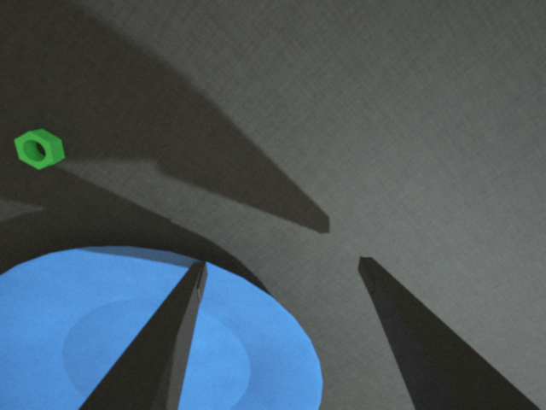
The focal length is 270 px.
[INFO] the spot at x=124, y=98 distance to camera: 13 centimeters.
[INFO] point-to-point distance the nut at x=32, y=152–the spot at x=467, y=55: 22 centimeters.
[INFO] range to the nut at x=32, y=152: 14 centimeters.
